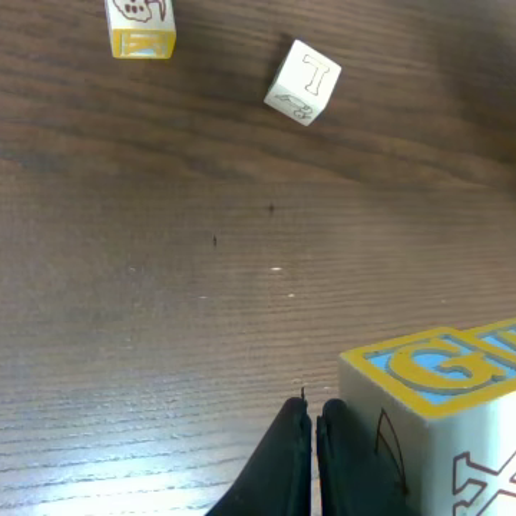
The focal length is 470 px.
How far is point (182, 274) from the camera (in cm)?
24.8
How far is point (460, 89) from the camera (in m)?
0.333
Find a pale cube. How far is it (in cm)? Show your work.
Pixel: (303, 86)
Opposite edges: (286, 115), (321, 54)
Apparent size = √((321 − 286)² + (115 − 54)²) = 70 px
Physical size ≈ 3.9 cm
Depth = focal length × physical size / apparent size = 470 × 3.9 / 70 = 26.2 cm
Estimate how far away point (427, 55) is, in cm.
32.5
